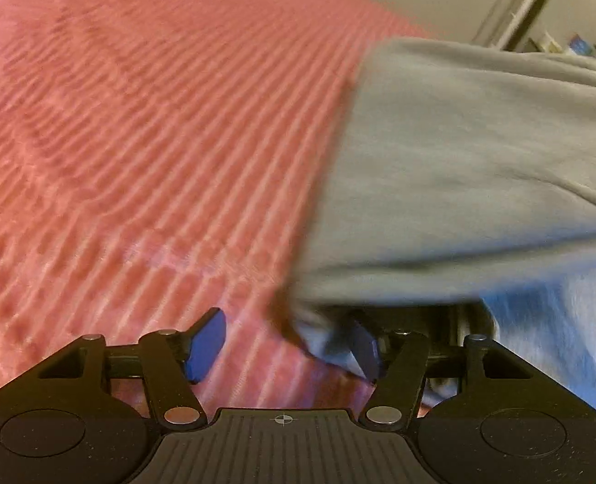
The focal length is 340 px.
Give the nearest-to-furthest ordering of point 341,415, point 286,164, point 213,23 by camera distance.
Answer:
point 341,415 → point 286,164 → point 213,23

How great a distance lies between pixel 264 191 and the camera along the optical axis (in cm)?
19.7

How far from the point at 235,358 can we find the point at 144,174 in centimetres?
11.3

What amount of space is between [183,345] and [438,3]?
2077mm

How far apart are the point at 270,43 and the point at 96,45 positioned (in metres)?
0.163

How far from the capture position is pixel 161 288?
14.6 cm

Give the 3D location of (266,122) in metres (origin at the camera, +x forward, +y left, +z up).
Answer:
(0.227, 0.022, 0.083)

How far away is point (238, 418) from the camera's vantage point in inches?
2.39

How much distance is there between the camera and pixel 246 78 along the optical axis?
0.809ft

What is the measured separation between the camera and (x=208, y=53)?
0.251 m

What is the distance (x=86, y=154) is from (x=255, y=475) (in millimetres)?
192

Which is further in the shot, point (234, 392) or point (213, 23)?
point (213, 23)

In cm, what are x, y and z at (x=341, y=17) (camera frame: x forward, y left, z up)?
(36.6, -5.9, 28.7)

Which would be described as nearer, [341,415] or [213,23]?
[341,415]

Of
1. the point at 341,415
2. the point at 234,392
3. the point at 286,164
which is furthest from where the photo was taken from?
the point at 286,164

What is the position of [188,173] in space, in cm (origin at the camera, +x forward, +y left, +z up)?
(18.7, 6.3, 3.9)

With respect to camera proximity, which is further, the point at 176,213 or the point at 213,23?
the point at 213,23

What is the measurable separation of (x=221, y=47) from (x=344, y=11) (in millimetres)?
226

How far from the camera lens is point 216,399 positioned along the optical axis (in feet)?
0.430

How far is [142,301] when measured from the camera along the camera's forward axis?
139 mm

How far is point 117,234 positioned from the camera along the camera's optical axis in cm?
15.1

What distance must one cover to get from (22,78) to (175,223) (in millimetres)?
192

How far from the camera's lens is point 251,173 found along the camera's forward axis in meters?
0.201
